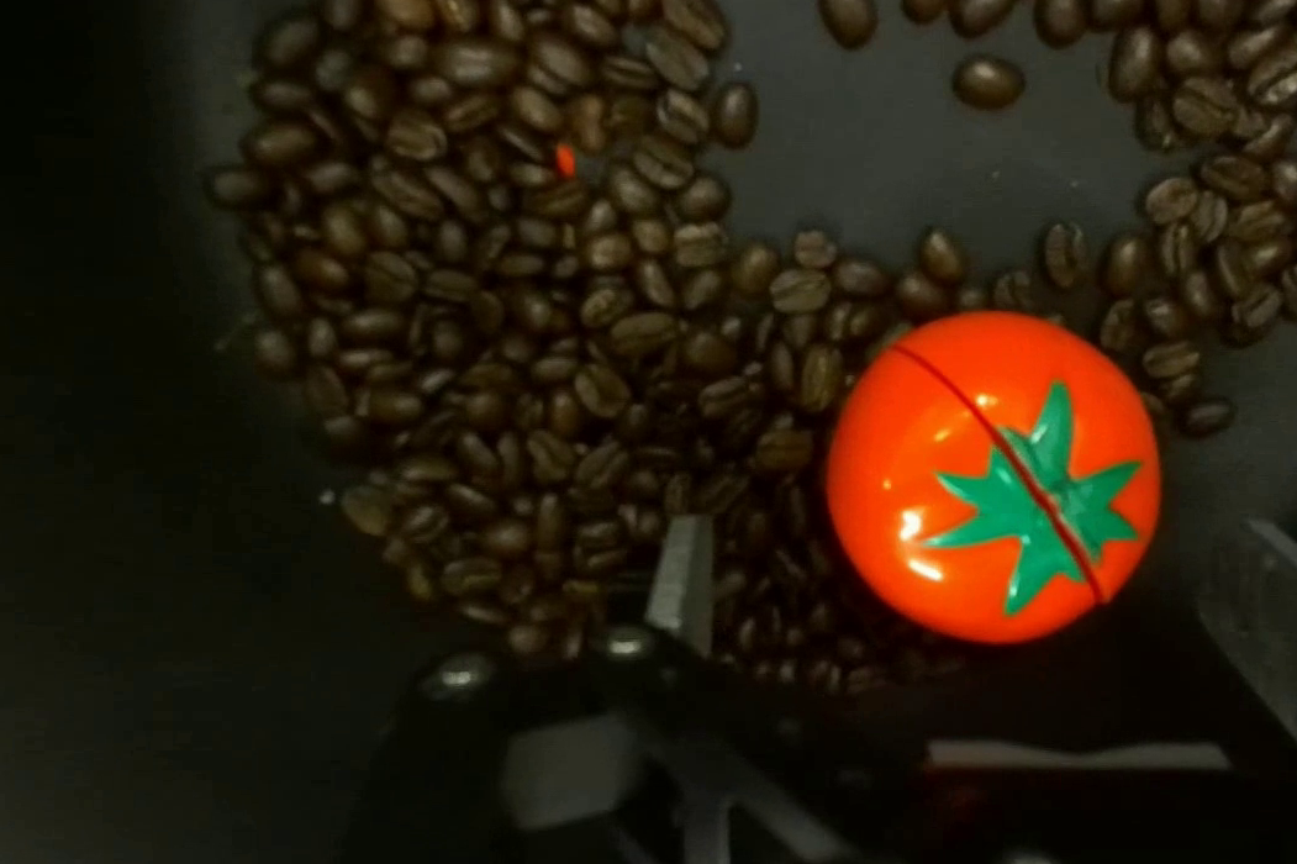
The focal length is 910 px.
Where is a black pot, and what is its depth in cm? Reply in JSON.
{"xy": [277, 615], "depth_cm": 15.9}
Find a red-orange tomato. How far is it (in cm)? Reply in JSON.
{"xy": [996, 446], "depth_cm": 15.2}
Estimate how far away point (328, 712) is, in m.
0.156
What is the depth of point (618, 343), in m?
0.177
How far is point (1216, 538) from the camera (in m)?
0.196
